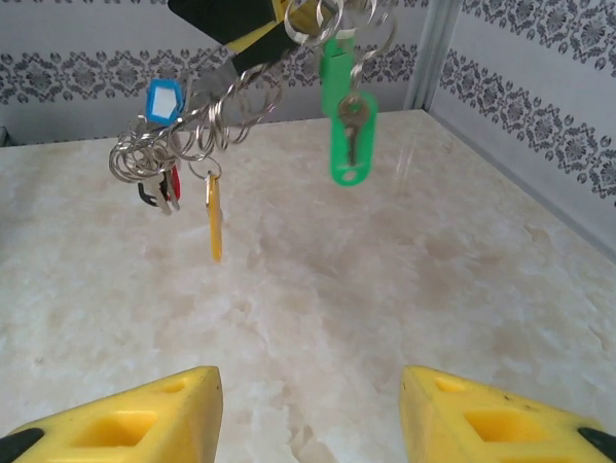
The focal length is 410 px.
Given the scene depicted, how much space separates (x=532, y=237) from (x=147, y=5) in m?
0.61

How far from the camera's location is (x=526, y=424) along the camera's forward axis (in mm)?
67

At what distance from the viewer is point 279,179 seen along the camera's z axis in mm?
559

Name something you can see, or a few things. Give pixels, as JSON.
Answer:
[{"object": "keys", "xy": [353, 114]}]

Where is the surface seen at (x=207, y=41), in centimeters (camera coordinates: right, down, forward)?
(-15.7, -29.5, 62.8)

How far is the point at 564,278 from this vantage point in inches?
18.00

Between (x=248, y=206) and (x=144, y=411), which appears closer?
(x=144, y=411)

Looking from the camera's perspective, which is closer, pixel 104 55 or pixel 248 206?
pixel 248 206

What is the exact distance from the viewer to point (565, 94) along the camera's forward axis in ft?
1.81

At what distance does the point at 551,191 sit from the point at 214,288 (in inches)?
19.83

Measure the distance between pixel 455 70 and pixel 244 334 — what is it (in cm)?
63.2

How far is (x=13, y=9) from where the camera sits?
520 millimetres

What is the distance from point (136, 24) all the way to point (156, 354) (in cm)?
48.1

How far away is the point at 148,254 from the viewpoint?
431 mm

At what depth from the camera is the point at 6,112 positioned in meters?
0.59

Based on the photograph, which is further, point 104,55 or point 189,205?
point 104,55

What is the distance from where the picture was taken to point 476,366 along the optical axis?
1.184 ft

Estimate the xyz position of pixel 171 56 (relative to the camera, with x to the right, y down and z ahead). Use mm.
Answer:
(-211, -270, 622)
